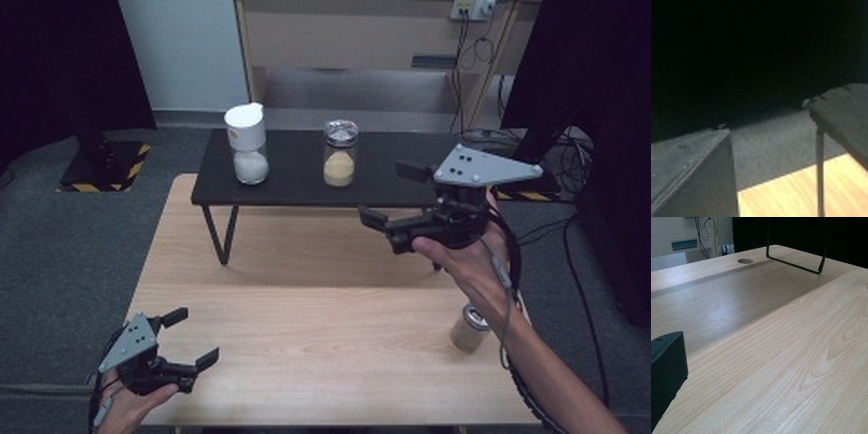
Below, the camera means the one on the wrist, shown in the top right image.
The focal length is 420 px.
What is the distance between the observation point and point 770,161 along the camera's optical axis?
69.11 inches

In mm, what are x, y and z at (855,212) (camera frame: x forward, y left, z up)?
(634, -145, -160)

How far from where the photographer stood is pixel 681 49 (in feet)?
4.938

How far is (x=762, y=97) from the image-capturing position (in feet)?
5.506

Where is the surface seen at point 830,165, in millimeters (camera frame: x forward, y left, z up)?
(739, -124, -101)

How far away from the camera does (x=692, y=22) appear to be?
1477mm

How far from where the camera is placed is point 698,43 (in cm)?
151.4

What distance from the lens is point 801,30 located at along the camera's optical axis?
1595 mm

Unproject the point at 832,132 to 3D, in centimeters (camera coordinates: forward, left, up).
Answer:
(42.5, -7.3, -2.4)

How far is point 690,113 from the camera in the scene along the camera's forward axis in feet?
5.284

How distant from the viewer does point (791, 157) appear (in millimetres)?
1759

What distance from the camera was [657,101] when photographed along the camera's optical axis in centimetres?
155.2
